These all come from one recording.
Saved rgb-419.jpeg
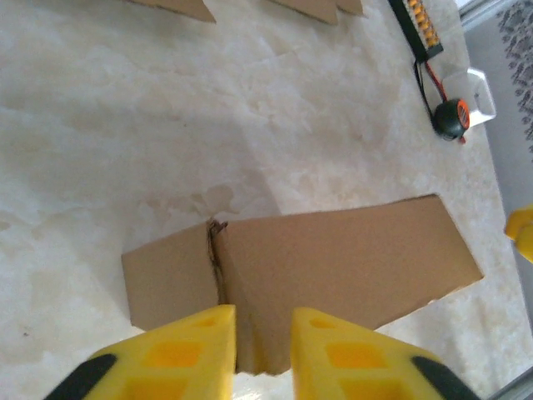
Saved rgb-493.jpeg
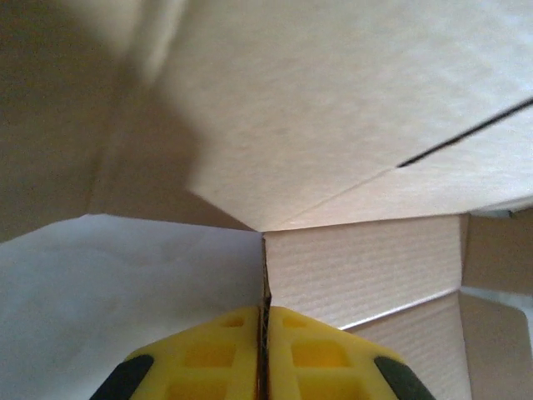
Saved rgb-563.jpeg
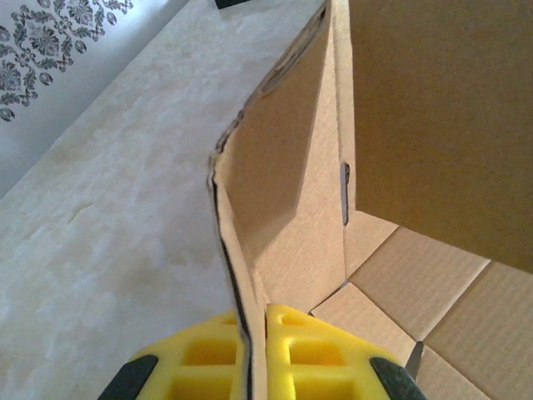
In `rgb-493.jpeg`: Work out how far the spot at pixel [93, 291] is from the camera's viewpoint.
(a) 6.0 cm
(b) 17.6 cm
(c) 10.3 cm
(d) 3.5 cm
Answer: (c) 10.3 cm
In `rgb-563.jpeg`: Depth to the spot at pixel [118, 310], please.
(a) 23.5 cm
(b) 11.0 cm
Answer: (a) 23.5 cm
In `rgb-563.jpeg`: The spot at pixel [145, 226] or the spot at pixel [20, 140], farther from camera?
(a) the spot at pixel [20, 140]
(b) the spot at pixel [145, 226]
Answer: (a) the spot at pixel [20, 140]
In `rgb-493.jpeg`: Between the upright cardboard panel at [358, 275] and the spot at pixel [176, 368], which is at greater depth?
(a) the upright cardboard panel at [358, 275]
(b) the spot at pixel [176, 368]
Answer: (a) the upright cardboard panel at [358, 275]
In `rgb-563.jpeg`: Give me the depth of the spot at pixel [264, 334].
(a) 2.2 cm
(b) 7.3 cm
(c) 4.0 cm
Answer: (b) 7.3 cm
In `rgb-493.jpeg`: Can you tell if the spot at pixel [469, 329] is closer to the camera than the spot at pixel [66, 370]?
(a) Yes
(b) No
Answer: (b) No
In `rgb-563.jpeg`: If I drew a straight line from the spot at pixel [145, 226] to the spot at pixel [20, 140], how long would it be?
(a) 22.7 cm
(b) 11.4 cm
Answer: (a) 22.7 cm
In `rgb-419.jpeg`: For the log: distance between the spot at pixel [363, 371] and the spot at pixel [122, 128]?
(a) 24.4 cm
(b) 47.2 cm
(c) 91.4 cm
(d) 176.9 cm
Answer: (a) 24.4 cm
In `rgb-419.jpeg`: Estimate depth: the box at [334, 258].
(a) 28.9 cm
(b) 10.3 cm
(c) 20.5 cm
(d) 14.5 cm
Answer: (d) 14.5 cm
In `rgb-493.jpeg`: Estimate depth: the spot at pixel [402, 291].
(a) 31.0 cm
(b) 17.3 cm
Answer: (b) 17.3 cm
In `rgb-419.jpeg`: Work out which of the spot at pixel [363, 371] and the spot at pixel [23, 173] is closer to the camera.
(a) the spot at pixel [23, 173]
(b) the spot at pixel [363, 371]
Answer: (b) the spot at pixel [363, 371]
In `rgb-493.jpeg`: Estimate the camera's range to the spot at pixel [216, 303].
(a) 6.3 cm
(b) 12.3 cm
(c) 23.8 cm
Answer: (b) 12.3 cm
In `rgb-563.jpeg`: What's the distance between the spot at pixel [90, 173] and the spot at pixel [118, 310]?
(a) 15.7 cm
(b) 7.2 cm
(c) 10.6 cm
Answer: (a) 15.7 cm
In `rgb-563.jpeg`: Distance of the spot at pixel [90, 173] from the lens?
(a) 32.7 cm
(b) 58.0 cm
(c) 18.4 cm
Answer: (a) 32.7 cm
